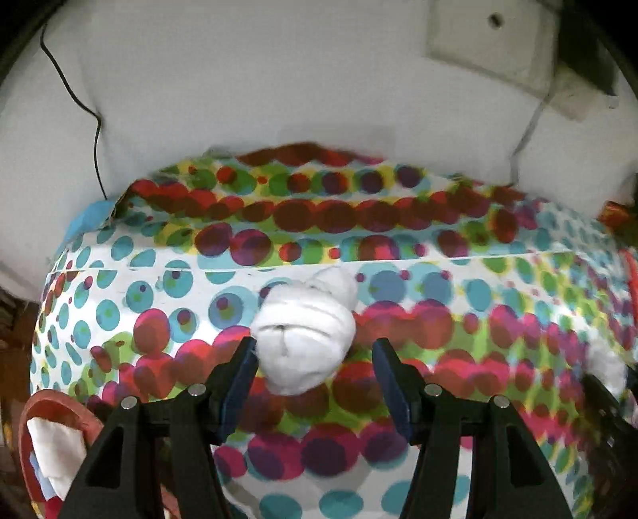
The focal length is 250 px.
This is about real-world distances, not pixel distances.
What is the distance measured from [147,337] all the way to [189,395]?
0.105 meters

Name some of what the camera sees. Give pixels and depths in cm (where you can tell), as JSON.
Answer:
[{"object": "red basin", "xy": [52, 403]}, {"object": "white balled sock", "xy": [304, 335], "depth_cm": 10.6}]

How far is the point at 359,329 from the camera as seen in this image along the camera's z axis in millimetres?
139

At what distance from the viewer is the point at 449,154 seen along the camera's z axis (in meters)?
0.159

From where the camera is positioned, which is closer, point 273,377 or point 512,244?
point 273,377

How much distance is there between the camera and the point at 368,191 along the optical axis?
0.187 metres

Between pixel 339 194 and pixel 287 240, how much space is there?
59 millimetres

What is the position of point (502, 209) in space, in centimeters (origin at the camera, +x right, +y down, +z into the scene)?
(15.7, -5.5, 15.6)

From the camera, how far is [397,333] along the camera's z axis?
13.6 cm

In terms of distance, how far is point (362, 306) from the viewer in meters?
0.145

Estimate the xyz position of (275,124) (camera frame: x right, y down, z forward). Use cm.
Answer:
(-2.8, -10.7, 15.0)

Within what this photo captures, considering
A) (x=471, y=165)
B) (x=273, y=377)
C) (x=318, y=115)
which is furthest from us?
(x=471, y=165)

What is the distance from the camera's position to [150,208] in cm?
18.9

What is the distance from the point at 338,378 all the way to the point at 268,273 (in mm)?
80

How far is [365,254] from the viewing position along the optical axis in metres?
0.161

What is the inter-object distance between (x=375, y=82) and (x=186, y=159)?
0.156 metres

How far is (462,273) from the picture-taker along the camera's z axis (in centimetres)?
15.0

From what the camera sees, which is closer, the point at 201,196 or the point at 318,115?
the point at 318,115
